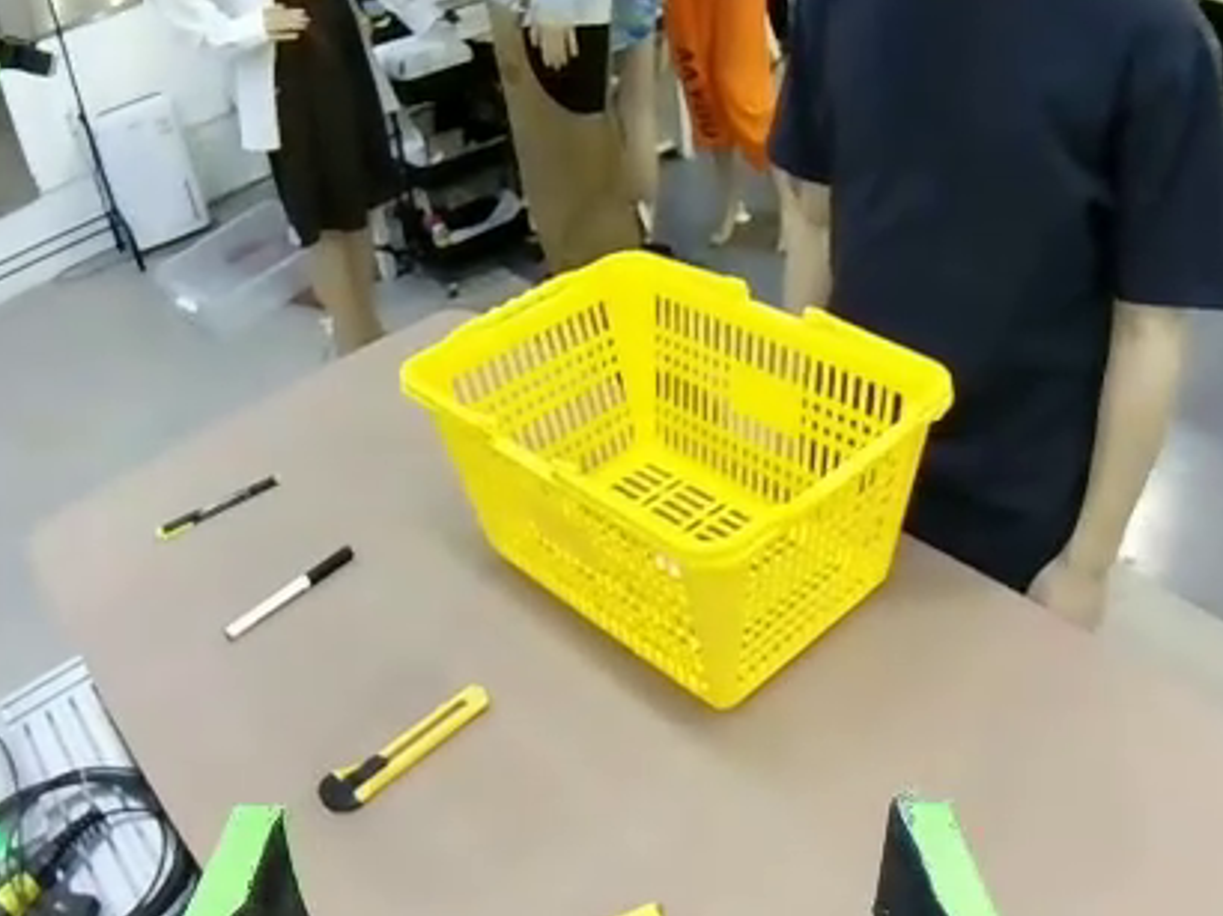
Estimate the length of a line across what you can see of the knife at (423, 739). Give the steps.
Actual span ≈ 14.2 cm
Opposite edges: (322, 804), (486, 700)
Span in the image = √((486 - 322)² + (804 - 700)²) = 194 px
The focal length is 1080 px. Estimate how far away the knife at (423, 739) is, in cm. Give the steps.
Distance from the camera = focal length × actual span / span in the image = 1080 × 14.2 / 194 = 79.1 cm
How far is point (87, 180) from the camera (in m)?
4.148
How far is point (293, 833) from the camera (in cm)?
72.1
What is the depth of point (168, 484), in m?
1.094
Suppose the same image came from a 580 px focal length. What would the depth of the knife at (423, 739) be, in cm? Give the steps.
Distance from the camera = focal length × actual span / span in the image = 580 × 14.2 / 194 = 42.5 cm
